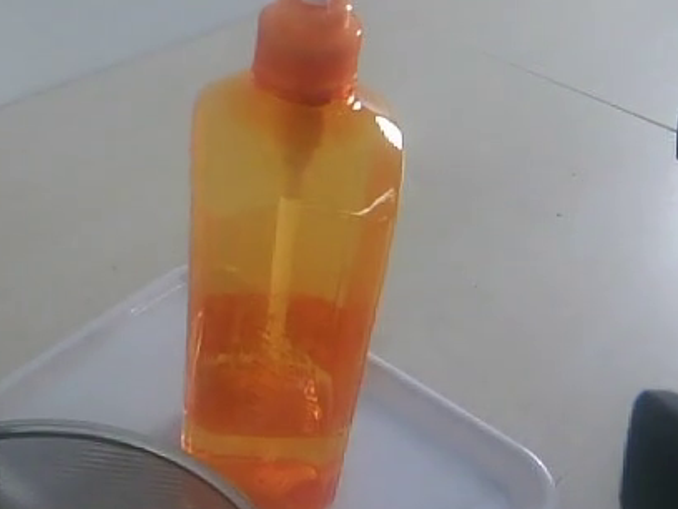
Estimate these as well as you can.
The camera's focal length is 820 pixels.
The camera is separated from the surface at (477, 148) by 68 cm.
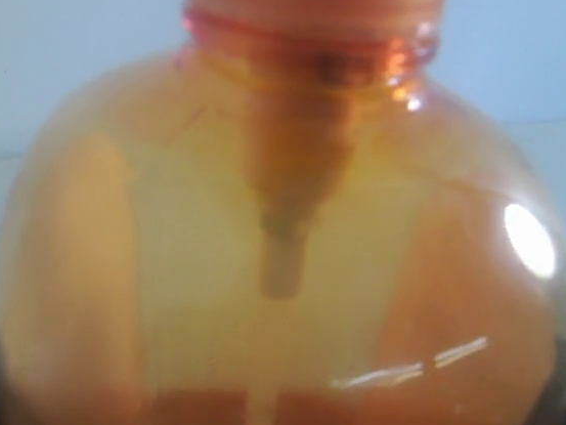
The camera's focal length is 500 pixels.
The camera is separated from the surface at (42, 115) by 45 cm.
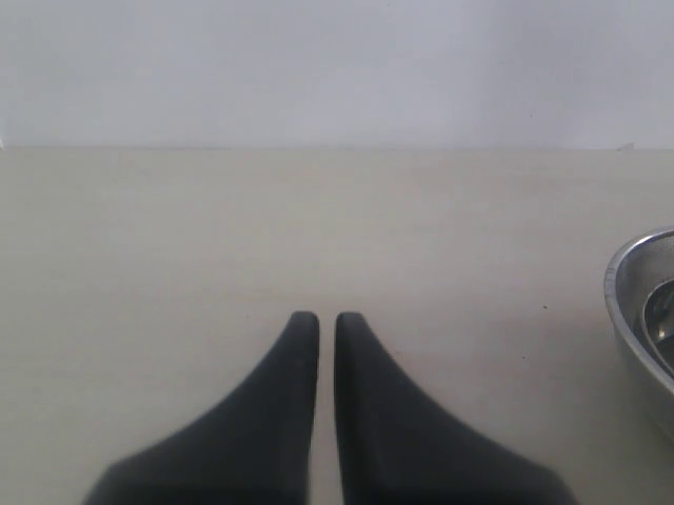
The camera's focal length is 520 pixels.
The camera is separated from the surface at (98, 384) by 35 cm.
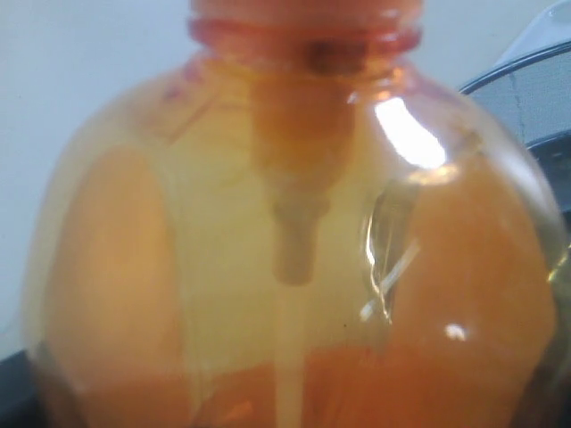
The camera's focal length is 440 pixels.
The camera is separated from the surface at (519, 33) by 41 cm.
